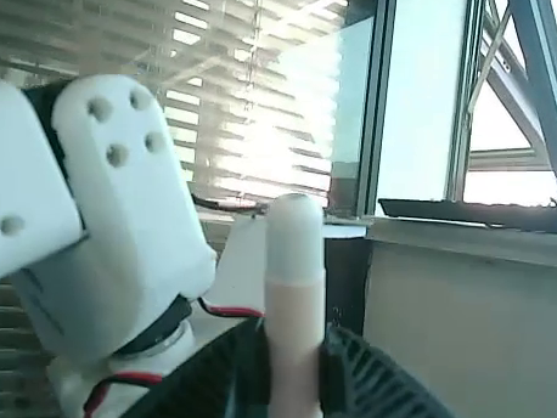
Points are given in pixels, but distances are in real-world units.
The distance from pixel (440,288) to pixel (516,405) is six inches.
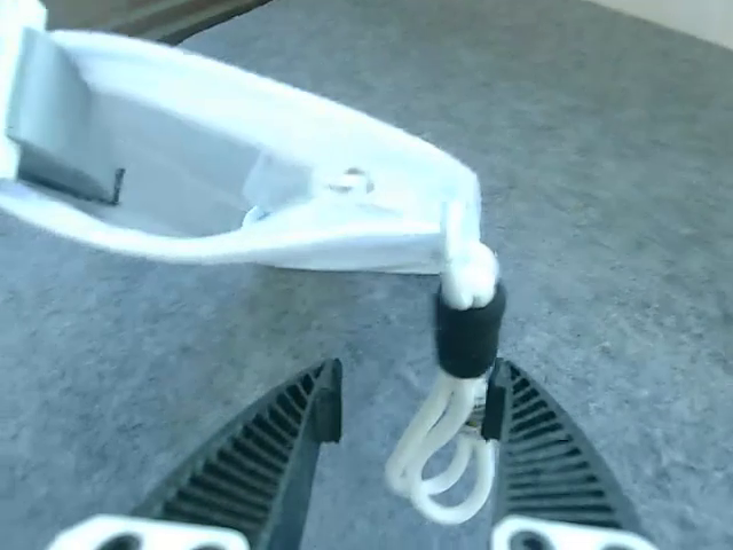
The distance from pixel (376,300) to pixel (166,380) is five inches.
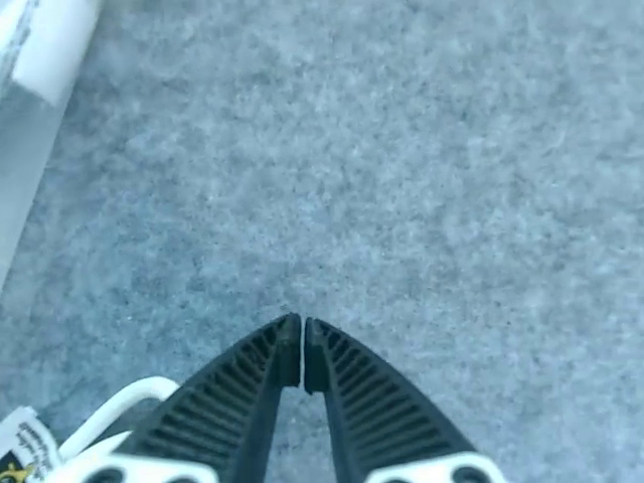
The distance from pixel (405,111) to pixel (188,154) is three inches.
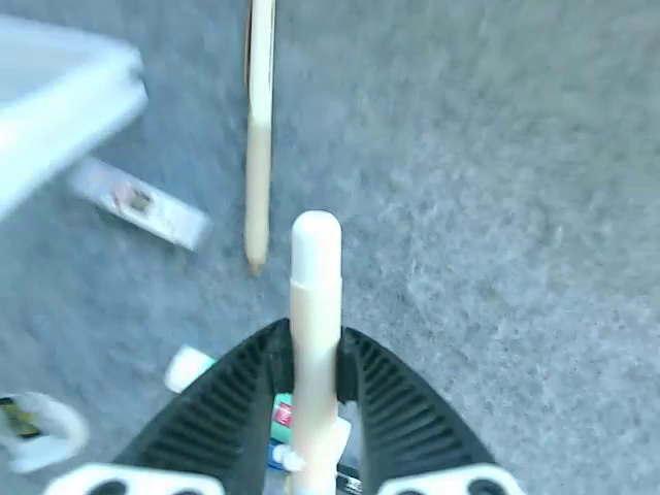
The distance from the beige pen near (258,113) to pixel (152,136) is two inches.
